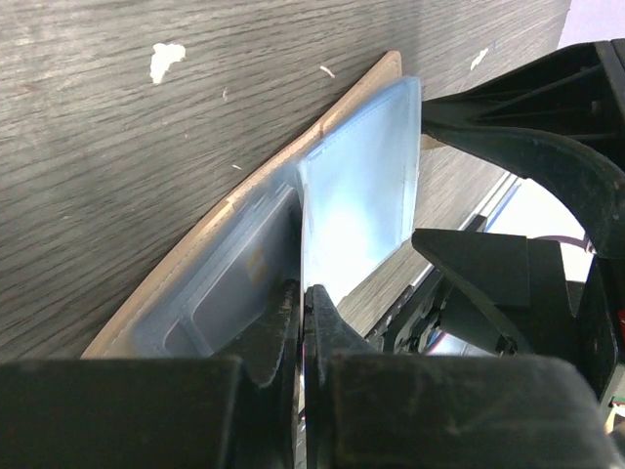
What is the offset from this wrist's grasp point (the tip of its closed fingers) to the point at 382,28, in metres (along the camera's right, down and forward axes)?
(0.031, -0.097, 0.012)

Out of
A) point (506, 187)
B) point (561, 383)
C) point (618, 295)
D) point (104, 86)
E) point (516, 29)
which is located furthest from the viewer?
point (506, 187)

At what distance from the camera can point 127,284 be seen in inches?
4.15

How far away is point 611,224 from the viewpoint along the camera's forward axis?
10.6cm

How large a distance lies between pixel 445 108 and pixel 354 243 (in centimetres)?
7.1

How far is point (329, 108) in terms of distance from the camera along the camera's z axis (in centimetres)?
15.1

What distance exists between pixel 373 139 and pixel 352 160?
12 millimetres

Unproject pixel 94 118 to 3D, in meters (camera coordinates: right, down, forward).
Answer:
(-0.044, -0.023, 0.084)

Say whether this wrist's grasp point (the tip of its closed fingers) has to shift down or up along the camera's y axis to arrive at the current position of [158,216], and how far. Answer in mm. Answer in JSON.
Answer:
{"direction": "up", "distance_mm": 23}

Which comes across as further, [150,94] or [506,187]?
[506,187]

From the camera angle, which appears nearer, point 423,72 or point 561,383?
point 561,383

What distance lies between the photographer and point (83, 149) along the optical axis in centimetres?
8.5

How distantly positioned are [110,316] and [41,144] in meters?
0.05

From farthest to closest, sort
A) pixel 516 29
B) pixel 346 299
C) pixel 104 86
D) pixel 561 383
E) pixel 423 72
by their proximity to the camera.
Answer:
pixel 516 29
pixel 346 299
pixel 423 72
pixel 104 86
pixel 561 383

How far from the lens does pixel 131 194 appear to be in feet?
0.32

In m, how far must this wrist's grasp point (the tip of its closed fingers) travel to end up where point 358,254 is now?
0.05

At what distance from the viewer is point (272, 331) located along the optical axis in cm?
9.3

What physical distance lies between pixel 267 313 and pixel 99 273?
41mm

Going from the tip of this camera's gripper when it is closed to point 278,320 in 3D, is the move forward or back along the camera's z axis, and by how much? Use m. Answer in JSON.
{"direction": "back", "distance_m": 0.048}

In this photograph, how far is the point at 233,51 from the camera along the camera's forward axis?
10.7cm

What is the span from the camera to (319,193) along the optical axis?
14.9 cm

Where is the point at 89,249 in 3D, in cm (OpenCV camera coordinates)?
(-5.0, 0.3, 9.3)

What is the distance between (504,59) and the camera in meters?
0.31

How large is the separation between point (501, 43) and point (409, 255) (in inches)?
6.31

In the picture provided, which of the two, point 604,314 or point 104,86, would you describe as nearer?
point 104,86

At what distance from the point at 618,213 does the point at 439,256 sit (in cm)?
13.3

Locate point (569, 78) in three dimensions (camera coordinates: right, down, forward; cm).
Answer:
(9.3, -5.6, 15.3)
